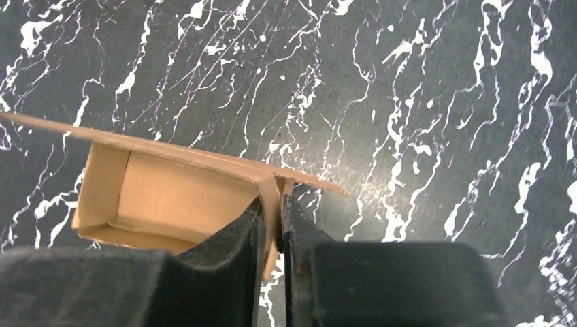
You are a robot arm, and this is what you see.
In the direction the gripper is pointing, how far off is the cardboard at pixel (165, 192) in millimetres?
The remaining forward travel before the fingers are even with the cardboard is 93 mm.
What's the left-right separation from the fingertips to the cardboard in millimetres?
To line the gripper up with the cardboard, it needs to move 119 mm to the left.
